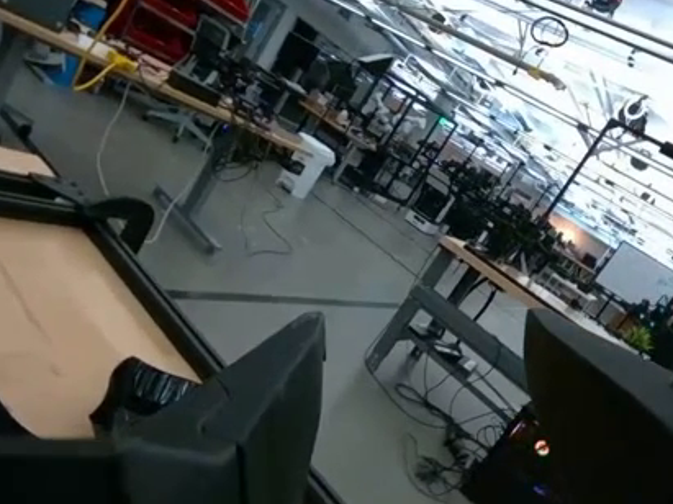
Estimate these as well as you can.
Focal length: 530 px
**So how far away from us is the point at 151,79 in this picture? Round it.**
It's about 87 in away.

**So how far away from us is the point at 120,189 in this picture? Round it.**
It's about 117 in away.

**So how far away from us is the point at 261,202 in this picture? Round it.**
It's about 169 in away.

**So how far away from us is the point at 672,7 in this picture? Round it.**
It's about 140 in away.

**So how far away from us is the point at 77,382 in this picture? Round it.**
It's about 16 in away.

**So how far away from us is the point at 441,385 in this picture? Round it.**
It's about 120 in away.

